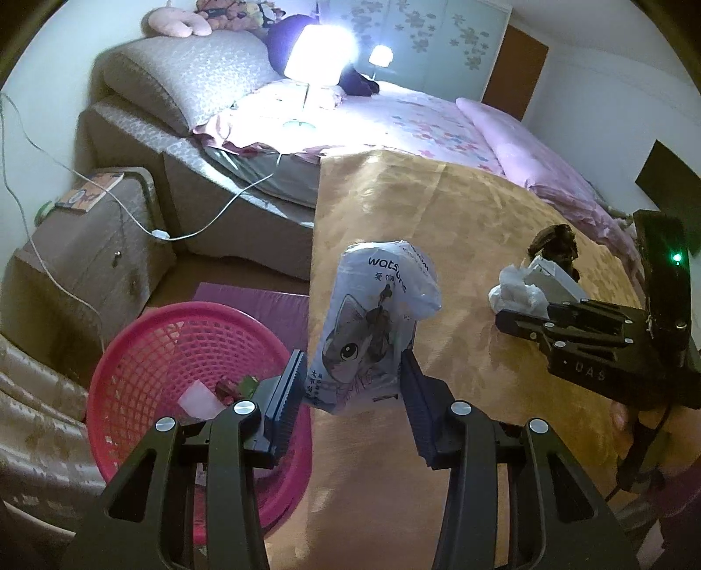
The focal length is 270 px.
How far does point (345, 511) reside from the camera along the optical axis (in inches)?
4.04

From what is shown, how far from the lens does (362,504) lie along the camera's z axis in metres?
0.106

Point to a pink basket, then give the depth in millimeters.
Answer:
[175, 351], 237 millimeters

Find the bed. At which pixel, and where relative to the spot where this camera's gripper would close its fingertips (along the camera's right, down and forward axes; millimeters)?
[416,119], offset (311, -843, 926)

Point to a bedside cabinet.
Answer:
(88, 263)

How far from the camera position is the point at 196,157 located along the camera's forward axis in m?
0.640

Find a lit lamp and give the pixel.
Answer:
(320, 48)

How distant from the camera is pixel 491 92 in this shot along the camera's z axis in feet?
8.164

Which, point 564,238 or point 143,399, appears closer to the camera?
point 143,399

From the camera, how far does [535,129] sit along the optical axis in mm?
2682

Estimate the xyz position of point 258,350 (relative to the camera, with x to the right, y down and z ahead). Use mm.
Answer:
(-81, 52, 226)

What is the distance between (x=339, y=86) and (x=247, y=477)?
155.7cm

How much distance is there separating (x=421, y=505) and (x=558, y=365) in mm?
110

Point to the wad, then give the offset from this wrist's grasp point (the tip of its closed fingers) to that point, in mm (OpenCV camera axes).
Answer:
[513,290], offset (125, -36, 50)

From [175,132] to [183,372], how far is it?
31.01 inches

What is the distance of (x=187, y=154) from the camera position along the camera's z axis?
2.039 ft

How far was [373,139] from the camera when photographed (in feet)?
2.487

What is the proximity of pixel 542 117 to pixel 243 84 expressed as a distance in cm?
388.9

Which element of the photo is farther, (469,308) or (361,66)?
(361,66)

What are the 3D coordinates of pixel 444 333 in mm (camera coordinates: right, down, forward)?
(65, 29, 179)

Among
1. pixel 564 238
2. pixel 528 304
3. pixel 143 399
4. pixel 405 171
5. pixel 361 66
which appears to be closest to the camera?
pixel 528 304

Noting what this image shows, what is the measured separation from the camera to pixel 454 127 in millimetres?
1120
